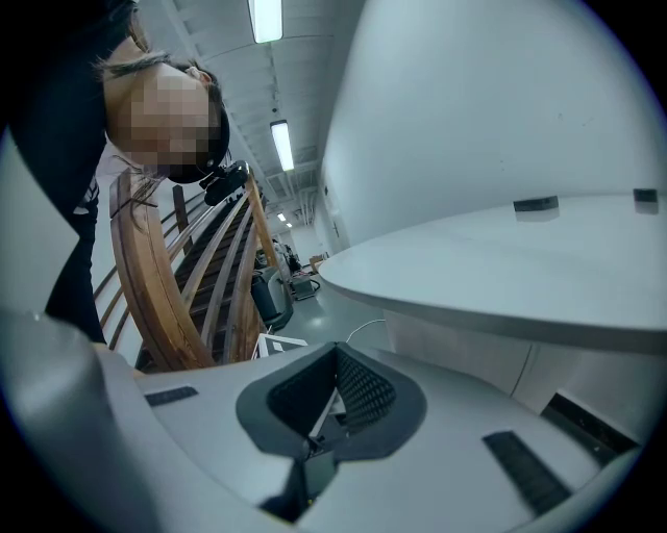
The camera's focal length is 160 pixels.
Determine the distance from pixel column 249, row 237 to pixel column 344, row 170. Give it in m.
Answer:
1.48 m
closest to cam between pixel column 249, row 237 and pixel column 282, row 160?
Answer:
Pixel column 249, row 237
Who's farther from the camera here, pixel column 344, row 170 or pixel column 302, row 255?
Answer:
Pixel column 302, row 255
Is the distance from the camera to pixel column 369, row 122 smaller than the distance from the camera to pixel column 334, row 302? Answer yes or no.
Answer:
Yes
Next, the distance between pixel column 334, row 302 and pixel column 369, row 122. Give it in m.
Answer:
1.96 m
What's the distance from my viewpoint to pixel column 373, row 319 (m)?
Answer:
1.44 m
